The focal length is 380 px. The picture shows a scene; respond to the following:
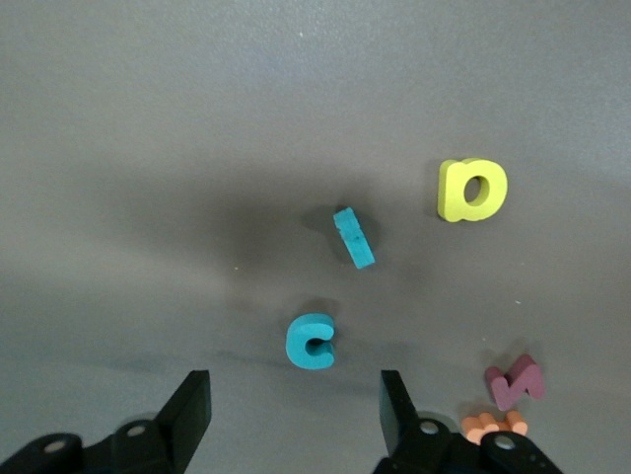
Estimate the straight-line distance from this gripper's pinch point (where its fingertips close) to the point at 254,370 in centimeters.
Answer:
2.3

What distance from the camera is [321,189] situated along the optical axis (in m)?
0.150

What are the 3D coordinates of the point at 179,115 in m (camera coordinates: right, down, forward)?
(-0.050, -0.046, 0.138)

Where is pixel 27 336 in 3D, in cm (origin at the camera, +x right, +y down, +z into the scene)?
(-12.7, 4.1, 16.4)

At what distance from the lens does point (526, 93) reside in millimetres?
142

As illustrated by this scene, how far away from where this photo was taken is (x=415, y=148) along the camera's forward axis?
0.147 m

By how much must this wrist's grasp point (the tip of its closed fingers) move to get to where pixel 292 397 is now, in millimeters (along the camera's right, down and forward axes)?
(-2, 13, 19)

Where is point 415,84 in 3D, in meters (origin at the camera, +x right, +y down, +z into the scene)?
(0.035, -0.057, 0.139)

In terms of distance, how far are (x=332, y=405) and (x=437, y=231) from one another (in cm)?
9.8

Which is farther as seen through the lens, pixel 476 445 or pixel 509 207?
pixel 509 207

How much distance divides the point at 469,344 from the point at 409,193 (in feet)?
0.264

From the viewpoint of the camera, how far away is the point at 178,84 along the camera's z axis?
0.134 metres

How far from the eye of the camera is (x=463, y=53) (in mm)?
136

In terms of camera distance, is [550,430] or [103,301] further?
[550,430]

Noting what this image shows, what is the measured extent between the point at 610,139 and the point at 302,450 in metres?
0.198

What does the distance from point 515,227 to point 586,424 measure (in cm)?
12.5

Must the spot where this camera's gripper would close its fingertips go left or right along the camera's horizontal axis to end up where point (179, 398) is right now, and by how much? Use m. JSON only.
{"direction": "left", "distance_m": 0.038}

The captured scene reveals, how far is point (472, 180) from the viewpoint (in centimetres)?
15.1

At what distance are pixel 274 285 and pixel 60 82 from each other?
0.352 feet

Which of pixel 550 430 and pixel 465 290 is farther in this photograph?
pixel 550 430

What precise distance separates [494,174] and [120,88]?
0.460 ft

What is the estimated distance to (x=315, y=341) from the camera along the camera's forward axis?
174 mm

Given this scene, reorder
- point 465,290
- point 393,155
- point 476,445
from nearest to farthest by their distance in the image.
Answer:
1. point 476,445
2. point 393,155
3. point 465,290

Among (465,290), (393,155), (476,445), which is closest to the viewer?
(476,445)

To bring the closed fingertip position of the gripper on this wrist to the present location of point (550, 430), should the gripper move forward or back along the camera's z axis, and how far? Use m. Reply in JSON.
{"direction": "forward", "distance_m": 0.036}

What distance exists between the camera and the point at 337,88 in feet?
0.453

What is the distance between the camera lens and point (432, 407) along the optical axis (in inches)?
7.51
